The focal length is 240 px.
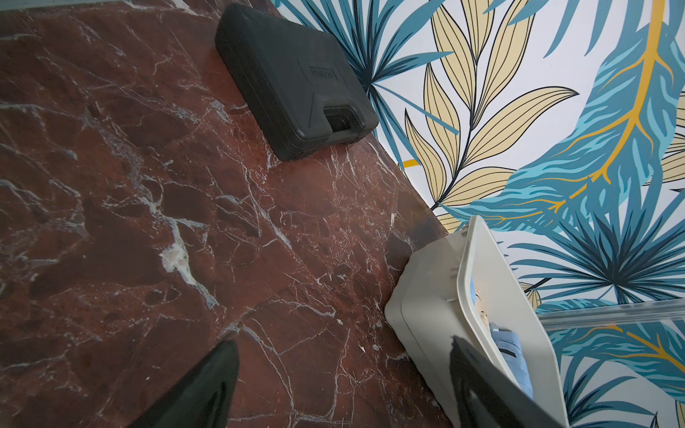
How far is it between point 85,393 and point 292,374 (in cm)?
15.9

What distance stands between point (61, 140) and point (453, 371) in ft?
1.019

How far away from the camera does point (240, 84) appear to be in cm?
32.9

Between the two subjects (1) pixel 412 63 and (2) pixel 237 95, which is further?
(1) pixel 412 63

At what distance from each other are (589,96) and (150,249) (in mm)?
705

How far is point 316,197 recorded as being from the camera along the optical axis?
36.9 centimetres

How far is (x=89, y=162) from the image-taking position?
0.201 meters

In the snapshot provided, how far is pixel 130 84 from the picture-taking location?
9.63 inches

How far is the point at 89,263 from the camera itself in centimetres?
18.1

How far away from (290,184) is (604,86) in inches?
22.66

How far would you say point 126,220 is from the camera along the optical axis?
0.205m

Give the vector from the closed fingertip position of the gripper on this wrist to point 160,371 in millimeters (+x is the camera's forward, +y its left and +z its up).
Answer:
(91, 142, -65)

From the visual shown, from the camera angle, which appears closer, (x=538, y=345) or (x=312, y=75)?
(x=312, y=75)

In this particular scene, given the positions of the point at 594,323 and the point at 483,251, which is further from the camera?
the point at 594,323

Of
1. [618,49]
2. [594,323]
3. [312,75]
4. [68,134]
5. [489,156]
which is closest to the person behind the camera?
[68,134]

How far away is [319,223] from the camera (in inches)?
13.88

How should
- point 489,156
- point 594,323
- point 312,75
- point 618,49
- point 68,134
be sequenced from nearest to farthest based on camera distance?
point 68,134 → point 312,75 → point 618,49 → point 489,156 → point 594,323

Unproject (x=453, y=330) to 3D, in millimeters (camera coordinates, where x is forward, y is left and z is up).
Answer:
(293, -137, -134)

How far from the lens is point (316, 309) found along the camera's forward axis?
11.83 inches

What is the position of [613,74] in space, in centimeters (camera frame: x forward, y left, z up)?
(41.5, -47.0, 22.4)

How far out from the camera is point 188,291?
0.217 meters

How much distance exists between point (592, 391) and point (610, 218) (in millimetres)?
436

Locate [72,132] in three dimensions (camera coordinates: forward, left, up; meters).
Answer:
(0.201, 0.226, 0.063)

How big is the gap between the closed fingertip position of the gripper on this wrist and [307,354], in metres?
0.206

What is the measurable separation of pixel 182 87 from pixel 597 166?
2.492 feet

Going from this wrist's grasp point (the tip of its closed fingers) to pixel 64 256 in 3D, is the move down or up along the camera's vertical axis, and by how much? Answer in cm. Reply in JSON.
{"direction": "up", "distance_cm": 2.0}

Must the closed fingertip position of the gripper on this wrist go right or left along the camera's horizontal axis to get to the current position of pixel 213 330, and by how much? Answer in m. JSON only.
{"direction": "left", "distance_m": 0.118}
